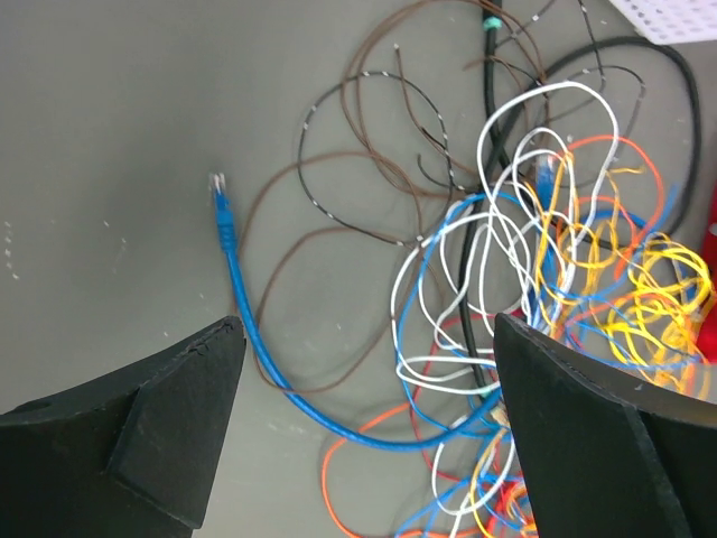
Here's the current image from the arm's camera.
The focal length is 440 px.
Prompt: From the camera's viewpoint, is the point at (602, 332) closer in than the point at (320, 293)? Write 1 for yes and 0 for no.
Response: 0

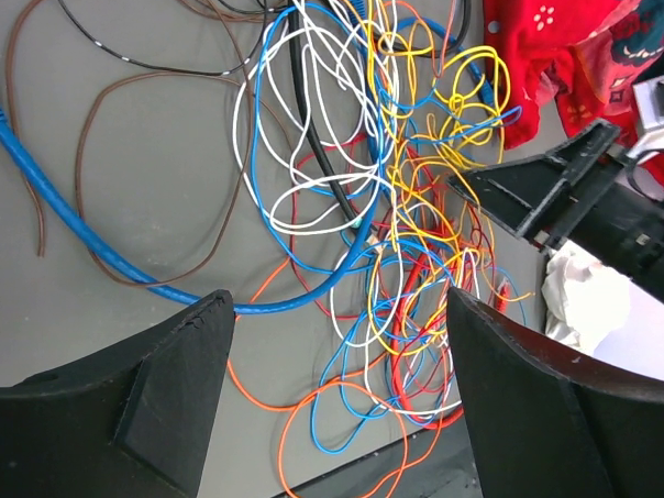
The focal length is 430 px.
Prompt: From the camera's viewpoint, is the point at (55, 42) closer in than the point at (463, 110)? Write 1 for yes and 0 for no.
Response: 1

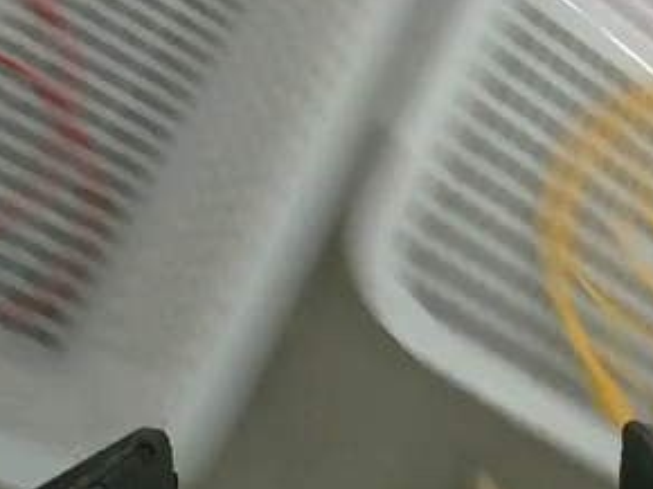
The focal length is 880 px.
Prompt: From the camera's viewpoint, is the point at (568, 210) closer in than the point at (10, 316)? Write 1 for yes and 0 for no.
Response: 0

